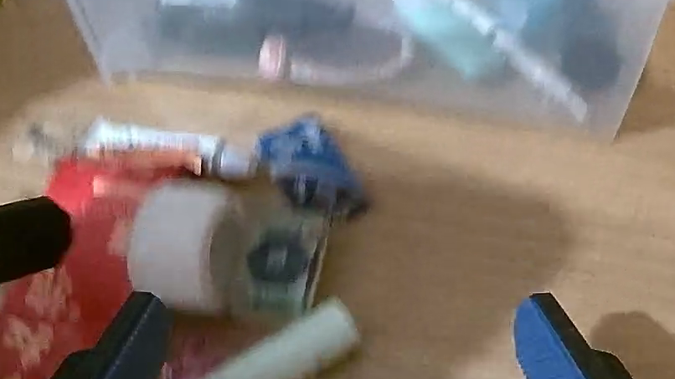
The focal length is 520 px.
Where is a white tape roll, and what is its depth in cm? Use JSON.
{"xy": [188, 238], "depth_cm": 13.9}
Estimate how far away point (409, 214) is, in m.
0.18
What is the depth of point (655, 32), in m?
0.15
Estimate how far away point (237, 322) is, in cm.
15.8
